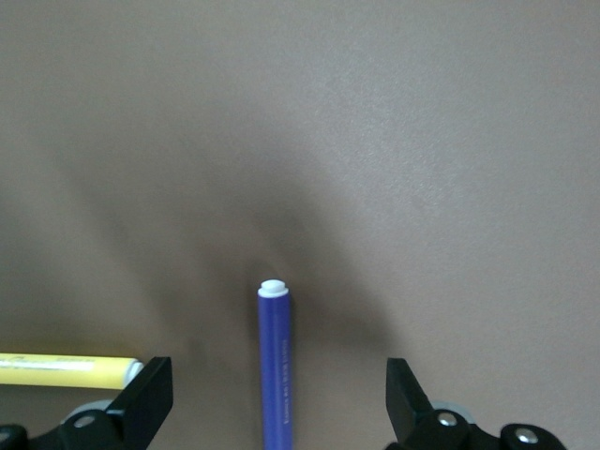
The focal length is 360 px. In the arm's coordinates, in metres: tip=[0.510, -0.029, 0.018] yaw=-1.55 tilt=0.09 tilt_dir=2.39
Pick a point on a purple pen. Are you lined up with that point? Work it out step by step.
Purple pen: pixel (277, 367)
Spot straight below the gripper: (284, 347)
Error right in the image ≈ -0.004 m
Error up in the image ≈ -0.010 m
Image right, in the arm's axes = (cos(yaw), sin(yaw)) = (cos(-1.55), sin(-1.55)) = (0.021, -1.000)
Image up, in the arm's axes = (-sin(yaw), cos(yaw)) = (1.000, 0.021)
Move = error right × image right + error up × image up = -0.004 × (0.021, -1.000) + (-0.010) × (1.000, 0.021) = (-0.010, 0.004) m
Target = tip + move = (0.510, -0.029) + (-0.010, 0.004) = (0.500, -0.025) m
Distance to move = √((-0.010)² + 0.004²) = 0.011 m
Lined up (within 0.02 m)? 0.011 < 0.02, so yes
